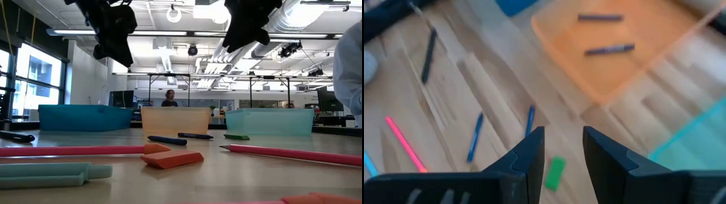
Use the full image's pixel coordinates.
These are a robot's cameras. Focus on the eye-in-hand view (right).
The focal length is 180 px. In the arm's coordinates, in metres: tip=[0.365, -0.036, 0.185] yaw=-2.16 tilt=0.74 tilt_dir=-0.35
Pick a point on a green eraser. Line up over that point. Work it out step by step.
Green eraser: at (556, 172)
Where the gripper would land: (581, 156)
Gap right in the image ~ -0.040 m
Gap up in the image ~ -0.023 m
Image right, in the arm's axes = (cos(yaw), sin(yaw)) = (cos(-2.16), sin(-2.16)) = (-0.556, -0.831)
Image up, in the arm's axes = (-sin(yaw), cos(yaw)) = (0.831, -0.556)
Move = gap right * image right + gap up * image up = -0.040 * (-0.556, -0.831) + (-0.023) * (0.831, -0.556) = (0.003, 0.046) m
Goal = tip + move = (0.365, -0.036) + (0.003, 0.046) = (0.368, 0.010) m
Length of the move = sqrt(0.003**2 + 0.046**2) = 0.046 m
Lined up before the move (within 0.02 m)? 0.046 >= 0.02, so no
